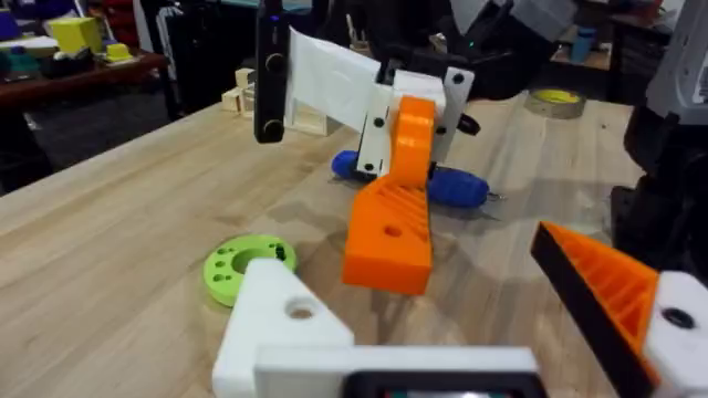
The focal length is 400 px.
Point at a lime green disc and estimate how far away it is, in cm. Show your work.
Pixel: (247, 248)
Edges: (207, 286), (284, 242)
Size in pixels = √((284 − 207)² + (286 − 242)²) = 89 px
Physical size ≈ 8.6 cm
Distance = focal length × physical size ÷ size in pixels = 400 × 8.6 ÷ 89 = 38.7 cm
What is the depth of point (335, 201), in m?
0.516
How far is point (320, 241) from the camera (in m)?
0.447
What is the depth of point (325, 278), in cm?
40.1
